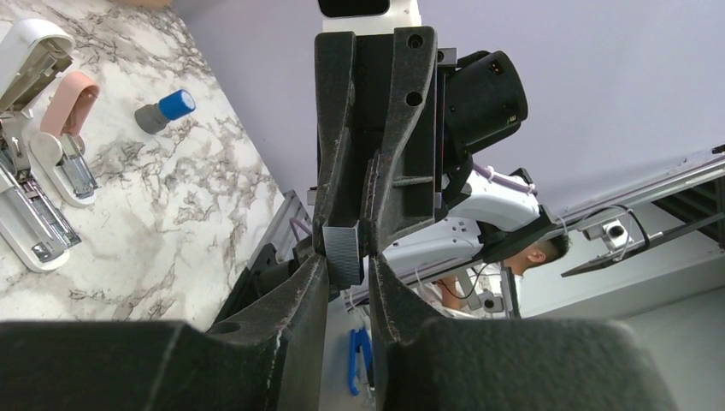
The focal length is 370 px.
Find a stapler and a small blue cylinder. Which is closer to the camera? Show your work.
Stapler: at (36, 46), depth: about 21.8 cm
Small blue cylinder: at (177, 104), depth: about 42.9 cm
Depths: 21.8 < 42.9
Closer to the camera: stapler
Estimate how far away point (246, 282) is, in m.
0.512
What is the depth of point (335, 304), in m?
0.804
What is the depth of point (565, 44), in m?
0.661
